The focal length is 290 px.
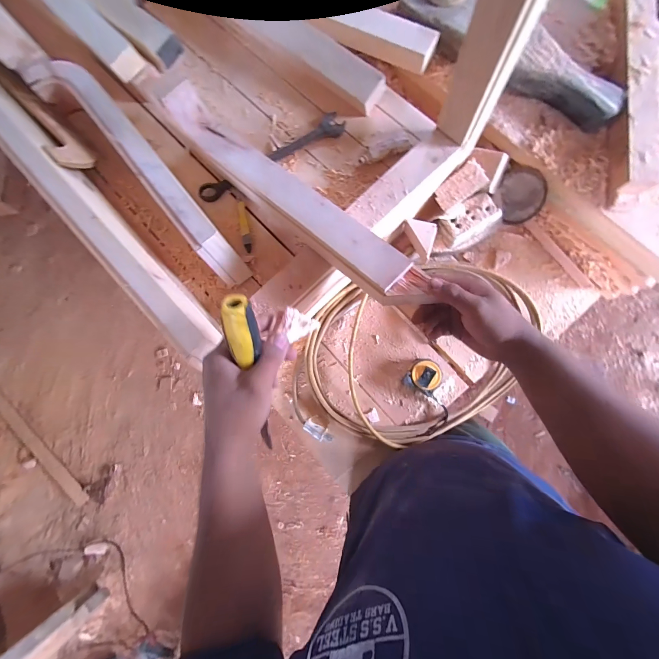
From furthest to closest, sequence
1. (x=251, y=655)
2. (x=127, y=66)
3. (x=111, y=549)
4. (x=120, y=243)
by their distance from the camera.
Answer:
(x=111, y=549) > (x=127, y=66) > (x=120, y=243) > (x=251, y=655)

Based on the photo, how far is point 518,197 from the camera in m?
0.551

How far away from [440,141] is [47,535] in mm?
2226

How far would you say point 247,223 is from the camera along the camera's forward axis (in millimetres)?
523

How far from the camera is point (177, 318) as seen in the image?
39.3 cm

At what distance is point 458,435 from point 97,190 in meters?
0.854

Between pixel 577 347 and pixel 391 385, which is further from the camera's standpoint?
pixel 577 347

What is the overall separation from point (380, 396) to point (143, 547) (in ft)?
5.124

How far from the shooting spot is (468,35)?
34.6 centimetres

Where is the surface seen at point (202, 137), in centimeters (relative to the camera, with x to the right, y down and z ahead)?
(-22.4, -33.9, 51.3)

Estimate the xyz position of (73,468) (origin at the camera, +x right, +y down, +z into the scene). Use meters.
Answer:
(-1.293, 0.698, 1.466)

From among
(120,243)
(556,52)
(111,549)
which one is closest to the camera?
(120,243)

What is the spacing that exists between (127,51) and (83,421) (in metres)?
1.640

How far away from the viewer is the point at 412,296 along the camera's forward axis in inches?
14.97

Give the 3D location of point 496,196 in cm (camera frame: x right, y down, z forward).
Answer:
(33.1, -26.3, 57.6)

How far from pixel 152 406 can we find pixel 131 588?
0.810 metres

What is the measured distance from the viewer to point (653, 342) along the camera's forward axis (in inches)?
52.73

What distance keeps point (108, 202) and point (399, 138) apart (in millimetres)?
552

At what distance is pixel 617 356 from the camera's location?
1.327 m

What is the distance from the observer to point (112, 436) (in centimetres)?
145.5

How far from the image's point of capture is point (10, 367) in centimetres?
153.5

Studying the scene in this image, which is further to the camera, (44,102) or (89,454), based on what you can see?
(89,454)

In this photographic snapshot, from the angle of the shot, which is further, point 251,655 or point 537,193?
point 537,193
